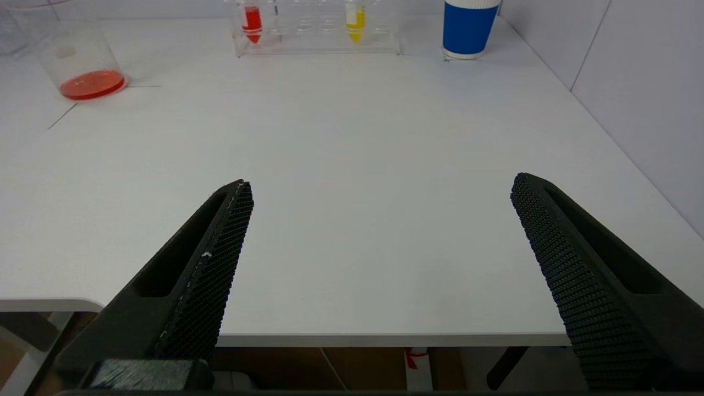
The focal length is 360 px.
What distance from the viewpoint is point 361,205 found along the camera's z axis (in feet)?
0.966

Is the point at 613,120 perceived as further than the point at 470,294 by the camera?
Yes

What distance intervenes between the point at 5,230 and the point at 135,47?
0.384m

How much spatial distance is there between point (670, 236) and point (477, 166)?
15.2 cm

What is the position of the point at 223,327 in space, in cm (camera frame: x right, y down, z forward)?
(-8.1, 7.7, 22.0)

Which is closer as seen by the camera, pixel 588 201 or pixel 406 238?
pixel 406 238

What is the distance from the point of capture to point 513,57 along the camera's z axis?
500 millimetres

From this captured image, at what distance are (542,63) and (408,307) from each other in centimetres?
42.7

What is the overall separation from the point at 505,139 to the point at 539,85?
0.139m

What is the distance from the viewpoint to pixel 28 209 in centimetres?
29.7

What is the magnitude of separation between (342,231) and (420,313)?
0.282 ft

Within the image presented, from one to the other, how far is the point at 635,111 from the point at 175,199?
423mm

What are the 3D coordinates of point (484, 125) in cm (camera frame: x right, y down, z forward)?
(13.7, -8.2, 37.9)

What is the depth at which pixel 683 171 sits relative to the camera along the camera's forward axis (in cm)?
28.3

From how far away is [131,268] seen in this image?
0.252 m

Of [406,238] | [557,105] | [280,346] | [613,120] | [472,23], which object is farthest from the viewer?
[472,23]

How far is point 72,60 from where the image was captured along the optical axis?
401 millimetres

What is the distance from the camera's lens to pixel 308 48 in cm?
52.1

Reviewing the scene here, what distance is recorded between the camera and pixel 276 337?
0.715 ft

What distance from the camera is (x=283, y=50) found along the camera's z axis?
525mm

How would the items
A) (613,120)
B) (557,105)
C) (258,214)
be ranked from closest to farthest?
(258,214) < (613,120) < (557,105)

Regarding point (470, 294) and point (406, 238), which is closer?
point (470, 294)

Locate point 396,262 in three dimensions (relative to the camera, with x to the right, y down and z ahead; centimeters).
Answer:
(2.9, 4.2, 25.4)
